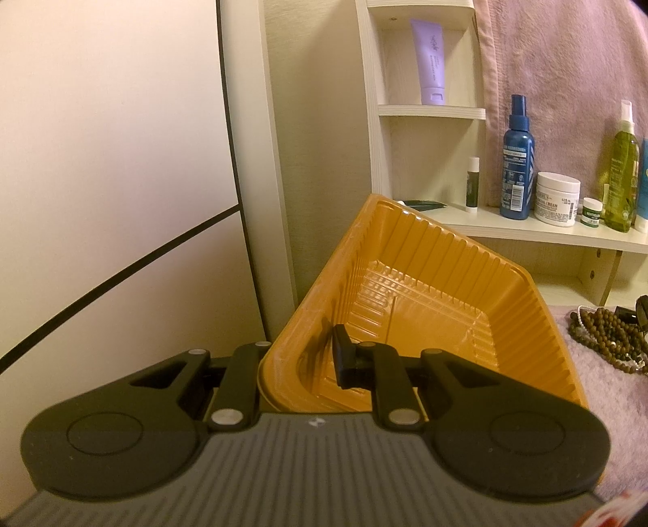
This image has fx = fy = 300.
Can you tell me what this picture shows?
A black and grey gripper is at an orange plastic basket, with white shelves of toiletries and pinkish towel-like fabric behind it.
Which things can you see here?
I can see a gripper, an orange plastic basket, white shelves, a purple tube, several bottles, a white jar, a small jar, brown beads, pinkish fabric and white panels.
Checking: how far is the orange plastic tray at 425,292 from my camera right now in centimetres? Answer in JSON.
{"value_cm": 30.3}
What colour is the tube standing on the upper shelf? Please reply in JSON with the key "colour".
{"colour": "purple"}
